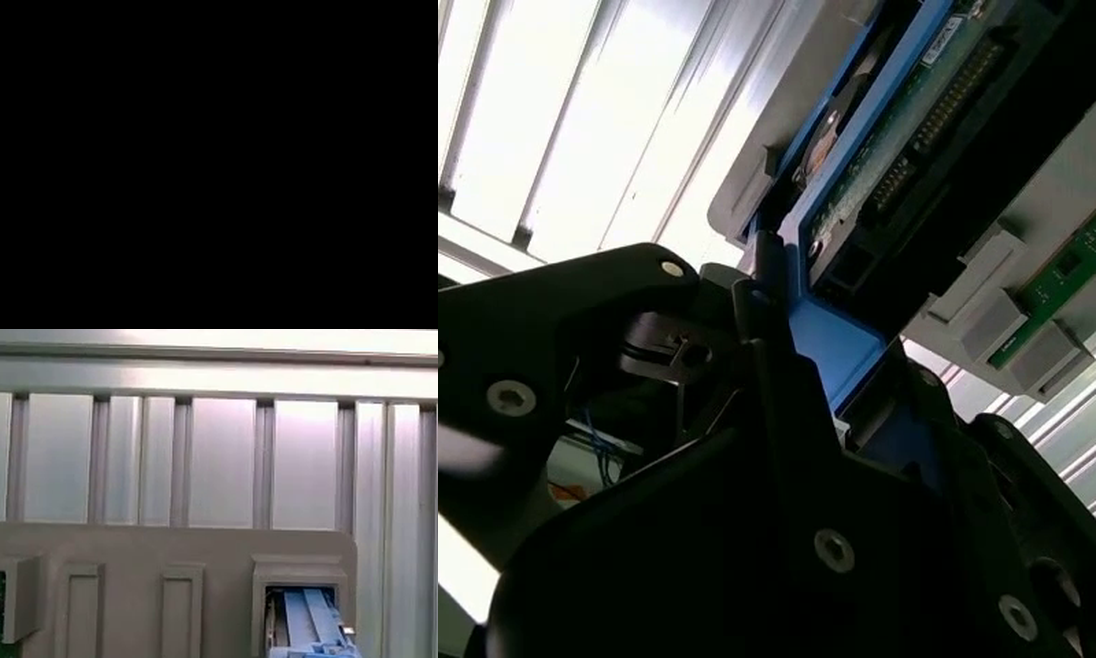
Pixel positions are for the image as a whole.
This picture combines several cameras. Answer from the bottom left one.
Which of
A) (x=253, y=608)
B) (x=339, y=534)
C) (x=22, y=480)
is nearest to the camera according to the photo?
(x=253, y=608)

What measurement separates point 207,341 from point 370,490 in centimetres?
10.7

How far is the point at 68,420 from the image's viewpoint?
11.03 inches

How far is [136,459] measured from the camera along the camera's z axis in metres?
0.278

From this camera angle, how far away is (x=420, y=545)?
268 mm

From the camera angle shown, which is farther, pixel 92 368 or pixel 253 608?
pixel 92 368

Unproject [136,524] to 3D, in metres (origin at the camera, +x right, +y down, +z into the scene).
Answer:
(-0.038, 0.014, 0.269)

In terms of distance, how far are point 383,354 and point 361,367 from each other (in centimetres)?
1.2

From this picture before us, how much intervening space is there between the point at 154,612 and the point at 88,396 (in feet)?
0.352

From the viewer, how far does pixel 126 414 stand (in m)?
0.278

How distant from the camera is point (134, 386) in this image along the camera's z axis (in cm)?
27.7

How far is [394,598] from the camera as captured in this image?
0.269 metres

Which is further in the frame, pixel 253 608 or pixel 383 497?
pixel 383 497

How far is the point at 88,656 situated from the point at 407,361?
0.664 feet

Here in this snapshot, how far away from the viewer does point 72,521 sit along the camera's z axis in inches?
11.03

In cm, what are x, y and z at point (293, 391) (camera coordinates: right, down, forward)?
(3.6, -4.9, 27.1)

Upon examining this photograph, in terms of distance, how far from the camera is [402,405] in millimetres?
267
